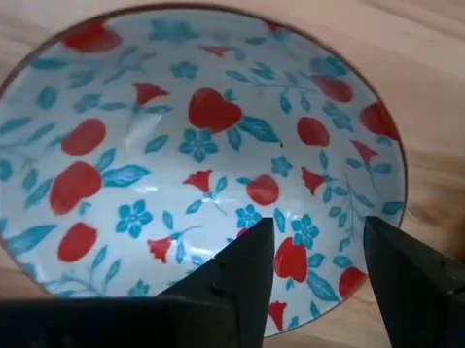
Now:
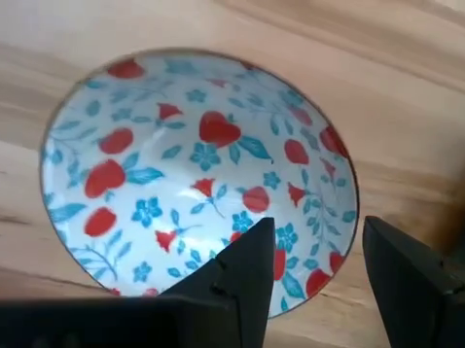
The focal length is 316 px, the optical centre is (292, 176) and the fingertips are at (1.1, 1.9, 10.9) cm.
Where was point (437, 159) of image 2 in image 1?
out of view
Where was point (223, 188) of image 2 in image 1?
[222, 180]
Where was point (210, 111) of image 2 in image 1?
[202, 88]
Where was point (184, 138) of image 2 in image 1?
[170, 125]
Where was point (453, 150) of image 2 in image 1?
out of view
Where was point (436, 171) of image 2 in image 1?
out of view
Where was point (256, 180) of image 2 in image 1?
[262, 167]
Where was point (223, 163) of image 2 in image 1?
[221, 151]
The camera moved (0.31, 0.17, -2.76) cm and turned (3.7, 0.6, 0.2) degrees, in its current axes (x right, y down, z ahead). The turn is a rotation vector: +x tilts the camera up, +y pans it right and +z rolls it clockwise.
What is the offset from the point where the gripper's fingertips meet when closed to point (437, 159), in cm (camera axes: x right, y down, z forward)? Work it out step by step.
Same point in image 1: out of view, so can't triangulate
Estimated depth: about 17.6 cm
Right of the camera = (x - centre x) * depth / focal length = (437 - 292) * 17.6 / 316 = 8.1 cm
Down from the camera = (y - centre y) * depth / focal length = (159 - 176) * 17.6 / 316 = -0.9 cm
From the fingertips = (right, down, depth) - fingertips = (8.1, -0.9, 17.6) - (1.1, 1.9, 10.9) = (7.0, -2.8, 6.7) cm
Would closing now pinch that exact spot? no
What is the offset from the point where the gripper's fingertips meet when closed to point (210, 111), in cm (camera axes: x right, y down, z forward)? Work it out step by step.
Same point in image 1: (202, 88)
Lens distortion: small
Corrected for the turn = (202, 88) rotated by (-3.7, -0.6, -0.2) degrees = (200, 110)
Shift in x = 200 - 210 = -10 px
Pixels from centre = 200 - 292 = -92 px
Depth = (focal length * move right - pixels from centre * move ahead) / shift = (316 * 0.31 - (-92) * (-2.76)) / (-10) = (97.96 - 253.92) / (-10) = -155.96 / (-10) = 15.6 cm
Right of the camera = (x - centre x) * depth / focal length = (210 - 292) * 15.6 / 316 = -4.0 cm
Down from the camera = (y - centre y) * depth / focal length = (111 - 176) * 15.6 / 316 = -3.2 cm
From the fingertips = (right, down, depth) - fingertips = (-4.0, -3.2, 15.6) - (1.1, 1.9, 10.9) = (-5.1, -5.1, 4.7) cm
Would closing now pinch that exact spot? no
